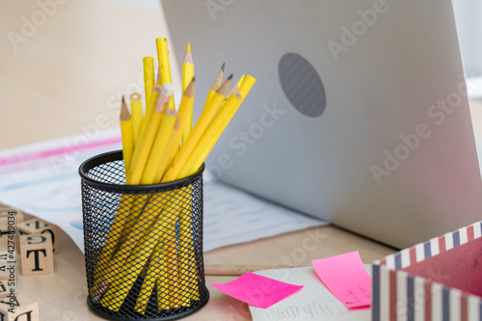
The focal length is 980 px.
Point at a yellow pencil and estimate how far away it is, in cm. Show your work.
Location: (197, 131)
Endpoints: (166, 181), (231, 75)
Size in pixels = sqrt((231 - 166)^2 + (181 - 75)^2) = 124 px
True size ≈ 8.0 cm
Distance from the camera = focal length * true size / size in pixels = 980 * 8.0 / 124 = 63.2 cm
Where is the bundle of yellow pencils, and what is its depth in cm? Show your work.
Location: (161, 163)
Endpoints: (134, 307), (190, 47)
Size in pixels = sqrt((190 - 134)^2 + (307 - 47)^2) = 266 px
True size ≈ 17.5 cm
Distance from the camera = focal length * true size / size in pixels = 980 * 17.5 / 266 = 64.5 cm
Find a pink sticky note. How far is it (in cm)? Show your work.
Location: (257, 289)
Endpoints: (211, 284), (298, 290)
Size in pixels = sqrt((298 - 211)^2 + (290 - 284)^2) = 87 px
True size ≈ 6.0 cm
Distance from the camera = focal length * true size / size in pixels = 980 * 6.0 / 87 = 67.6 cm
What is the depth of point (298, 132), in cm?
79.0
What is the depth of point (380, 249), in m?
0.764
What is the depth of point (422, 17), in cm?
62.7
